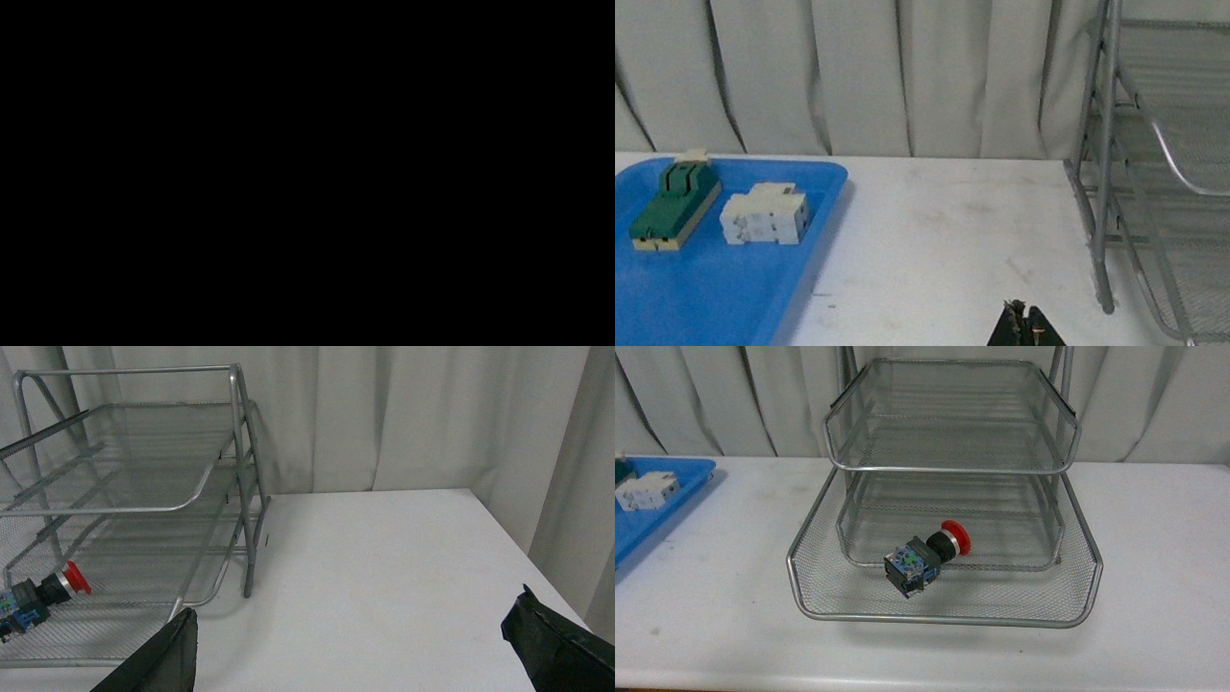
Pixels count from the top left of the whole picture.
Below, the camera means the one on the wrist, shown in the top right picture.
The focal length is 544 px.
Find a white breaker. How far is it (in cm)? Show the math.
Location: (764, 216)
Endpoints: (721, 214), (808, 214)
Span in the image = 808 - 721 = 87 px
Physical span ≈ 8.4 cm
Distance = focal length * physical span / span in the image = 544 * 8.4 / 87 = 52.5 cm
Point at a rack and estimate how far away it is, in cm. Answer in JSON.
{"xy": [1112, 141], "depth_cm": 48.1}
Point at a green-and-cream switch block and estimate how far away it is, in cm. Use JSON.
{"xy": [674, 208], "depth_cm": 55.7}
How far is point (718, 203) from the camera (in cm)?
61.9
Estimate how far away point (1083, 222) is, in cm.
60.4
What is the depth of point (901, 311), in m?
0.48
